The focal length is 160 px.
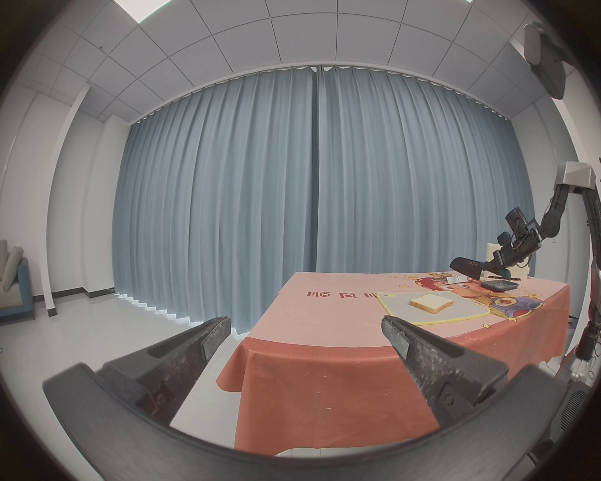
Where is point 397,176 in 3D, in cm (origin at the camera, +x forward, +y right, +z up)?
(120.3, 80.6, 53.1)

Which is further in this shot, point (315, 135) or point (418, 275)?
point (315, 135)

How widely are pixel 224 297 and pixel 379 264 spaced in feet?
4.494

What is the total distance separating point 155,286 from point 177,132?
1843 mm

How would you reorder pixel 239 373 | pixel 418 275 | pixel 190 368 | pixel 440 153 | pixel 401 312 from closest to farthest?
pixel 190 368 < pixel 239 373 < pixel 401 312 < pixel 418 275 < pixel 440 153

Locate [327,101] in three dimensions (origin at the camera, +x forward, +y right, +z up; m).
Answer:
(1.258, 0.254, 1.320)

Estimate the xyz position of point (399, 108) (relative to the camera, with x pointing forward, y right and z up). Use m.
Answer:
(1.181, 0.969, 1.297)

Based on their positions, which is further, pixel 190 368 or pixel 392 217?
pixel 392 217

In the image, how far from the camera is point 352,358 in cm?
18.4

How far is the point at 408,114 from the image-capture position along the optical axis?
3.880 ft

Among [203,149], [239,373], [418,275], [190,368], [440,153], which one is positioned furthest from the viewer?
[203,149]

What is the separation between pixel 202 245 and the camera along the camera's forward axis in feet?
4.552

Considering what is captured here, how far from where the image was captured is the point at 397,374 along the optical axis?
16.6 cm

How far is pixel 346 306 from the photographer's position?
1.203 feet

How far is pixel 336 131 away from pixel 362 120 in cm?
28.0

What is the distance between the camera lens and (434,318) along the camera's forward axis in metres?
0.256

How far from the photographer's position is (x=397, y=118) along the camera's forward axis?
1.199 m

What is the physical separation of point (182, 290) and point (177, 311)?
268mm

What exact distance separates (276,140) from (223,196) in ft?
2.277

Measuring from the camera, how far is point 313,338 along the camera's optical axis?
0.235 metres

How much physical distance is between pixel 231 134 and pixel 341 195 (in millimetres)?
1210

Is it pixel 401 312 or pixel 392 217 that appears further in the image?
pixel 392 217

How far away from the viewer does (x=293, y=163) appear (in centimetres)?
128.3
